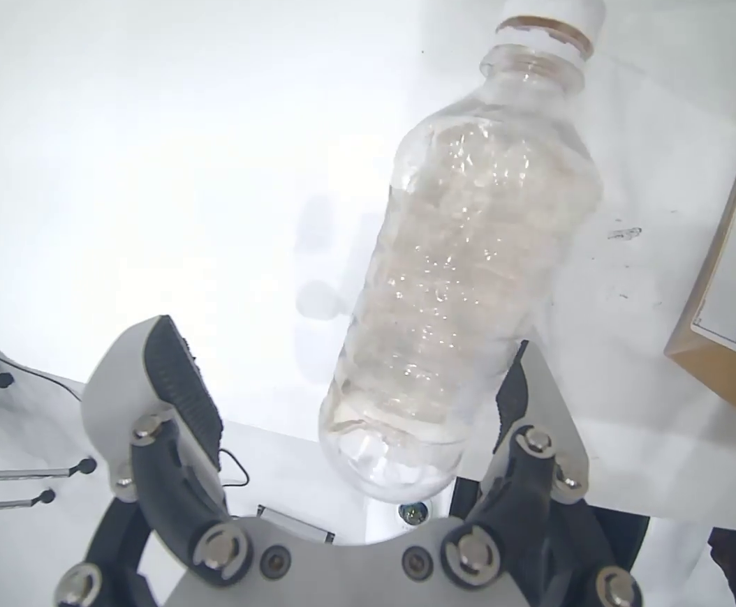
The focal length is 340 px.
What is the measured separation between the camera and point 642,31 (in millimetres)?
123

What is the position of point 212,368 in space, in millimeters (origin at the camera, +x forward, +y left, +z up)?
(204, 99, -41)

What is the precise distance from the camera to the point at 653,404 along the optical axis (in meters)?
0.164

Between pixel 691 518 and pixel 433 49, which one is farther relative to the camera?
pixel 691 518

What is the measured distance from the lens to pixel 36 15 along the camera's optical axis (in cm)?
15.8

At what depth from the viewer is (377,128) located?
0.151m

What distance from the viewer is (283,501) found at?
3.452ft

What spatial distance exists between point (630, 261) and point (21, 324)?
1.281 feet

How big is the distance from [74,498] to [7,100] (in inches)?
73.10

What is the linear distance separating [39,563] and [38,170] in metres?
2.584

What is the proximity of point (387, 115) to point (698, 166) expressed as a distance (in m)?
0.127

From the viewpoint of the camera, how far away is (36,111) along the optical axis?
175mm

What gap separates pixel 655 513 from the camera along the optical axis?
0.180m

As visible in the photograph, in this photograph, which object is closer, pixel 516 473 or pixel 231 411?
pixel 516 473

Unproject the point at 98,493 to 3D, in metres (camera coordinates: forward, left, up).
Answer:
(1.249, 1.151, -0.806)

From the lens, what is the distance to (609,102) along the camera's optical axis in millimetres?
133

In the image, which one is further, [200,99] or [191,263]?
[191,263]
